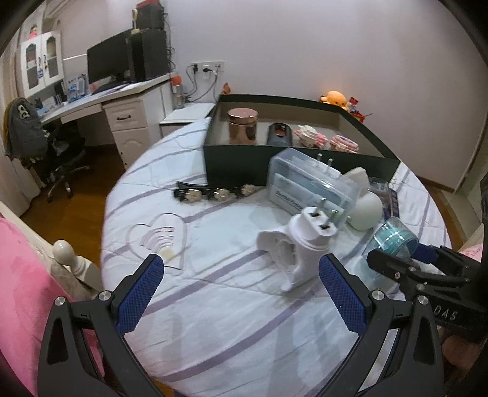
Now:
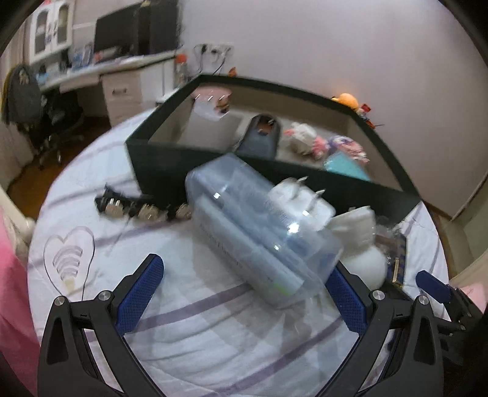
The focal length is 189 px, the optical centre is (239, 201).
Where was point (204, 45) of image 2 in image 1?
[195, 65]
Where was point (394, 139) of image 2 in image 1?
[384, 126]
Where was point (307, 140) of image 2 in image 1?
[311, 135]
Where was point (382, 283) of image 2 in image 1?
[384, 216]
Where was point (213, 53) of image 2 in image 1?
[205, 71]
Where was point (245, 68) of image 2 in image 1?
[237, 82]
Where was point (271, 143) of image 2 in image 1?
[288, 142]
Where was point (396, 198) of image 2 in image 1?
[381, 163]
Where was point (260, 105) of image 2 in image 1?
[270, 116]
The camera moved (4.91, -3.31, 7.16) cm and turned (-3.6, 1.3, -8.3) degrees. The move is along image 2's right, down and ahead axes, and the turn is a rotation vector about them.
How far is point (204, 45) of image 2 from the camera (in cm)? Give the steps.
Match in image 1: (195, 65)
Lens distortion: too large to triangulate
Estimated depth: about 96.1 cm
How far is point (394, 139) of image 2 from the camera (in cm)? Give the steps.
Match in image 1: (384, 126)
Lens distortion: too large to triangulate
Estimated depth: about 113.9 cm
